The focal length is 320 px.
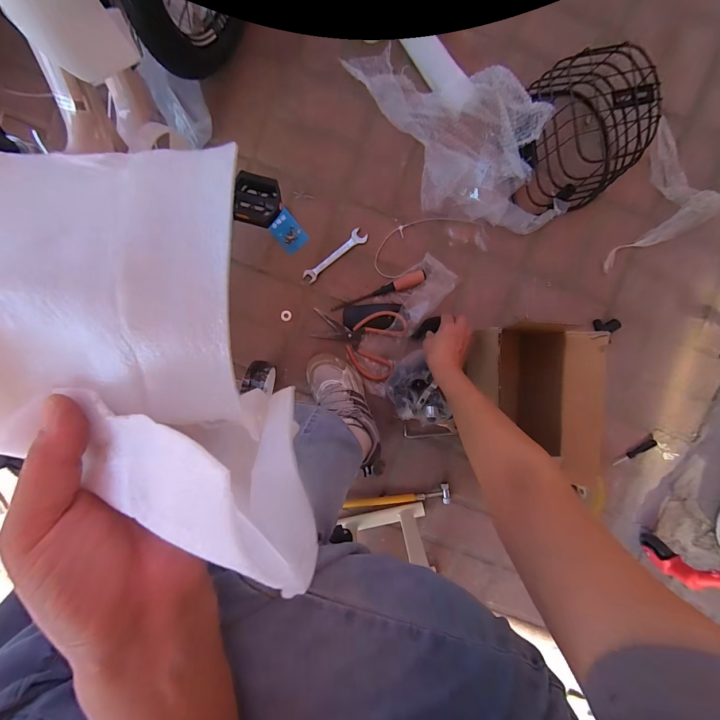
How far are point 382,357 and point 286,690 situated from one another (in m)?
0.530

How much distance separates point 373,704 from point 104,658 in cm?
20.1

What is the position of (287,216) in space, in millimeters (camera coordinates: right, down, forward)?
(-146, -291, 657)

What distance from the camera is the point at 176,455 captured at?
0.140 m

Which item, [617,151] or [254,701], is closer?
[254,701]

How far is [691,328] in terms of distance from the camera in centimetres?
69.7

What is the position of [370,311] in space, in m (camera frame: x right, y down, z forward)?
(0.021, -0.100, 0.665)

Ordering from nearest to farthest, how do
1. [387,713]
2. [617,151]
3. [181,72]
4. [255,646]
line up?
[255,646]
[387,713]
[181,72]
[617,151]

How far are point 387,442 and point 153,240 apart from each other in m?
0.628

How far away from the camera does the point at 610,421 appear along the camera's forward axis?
701mm

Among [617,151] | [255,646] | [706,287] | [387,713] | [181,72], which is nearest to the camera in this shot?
[255,646]

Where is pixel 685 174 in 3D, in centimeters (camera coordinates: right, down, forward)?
(65.4, -37.3, 64.9)

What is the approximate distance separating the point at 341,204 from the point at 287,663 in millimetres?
684

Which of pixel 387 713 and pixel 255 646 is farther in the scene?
pixel 387 713

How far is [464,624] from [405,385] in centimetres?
38.3

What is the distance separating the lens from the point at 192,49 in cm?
53.3

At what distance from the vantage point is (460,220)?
642 mm

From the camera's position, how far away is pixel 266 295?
2.196 ft

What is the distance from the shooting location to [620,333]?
2.272 ft

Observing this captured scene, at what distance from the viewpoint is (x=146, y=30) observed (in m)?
0.453

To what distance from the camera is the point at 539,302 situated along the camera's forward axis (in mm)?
679

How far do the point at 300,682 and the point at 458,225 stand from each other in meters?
0.707
